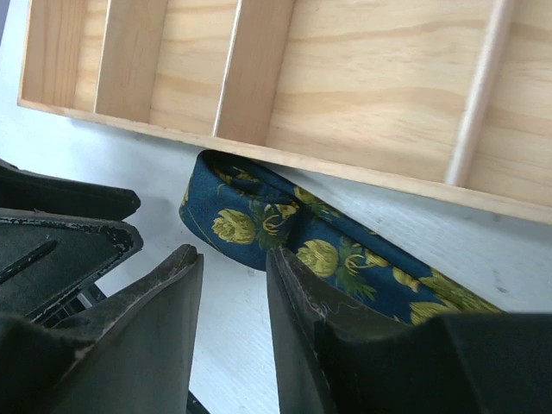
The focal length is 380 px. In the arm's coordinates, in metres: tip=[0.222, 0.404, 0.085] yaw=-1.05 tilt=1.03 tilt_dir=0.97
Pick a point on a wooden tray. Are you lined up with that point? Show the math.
Wooden tray: pixel (406, 95)
Spot straight below the gripper: (305, 241)
Offset right in the picture ≈ 0.050 m
Offset up in the picture ≈ 0.073 m
Picture right, in the arm's axes = (cos(yaw), sin(yaw)) = (cos(-1.05), sin(-1.05)) = (0.498, -0.867)
Picture up, in the arm's axes = (-sin(yaw), cos(yaw)) = (0.867, 0.498)
Move = offset right · picture right + offset up · picture up = 0.050 · (0.498, -0.867) + 0.073 · (0.867, 0.498) = (0.088, -0.007) m
New position = tip + move = (0.222, 0.404) + (0.088, -0.007) = (0.310, 0.397) m
Length of the move = √(0.088² + (-0.007)²) = 0.088 m
Lined up (within 0.02 m)? 0.088 ≥ 0.02, so no
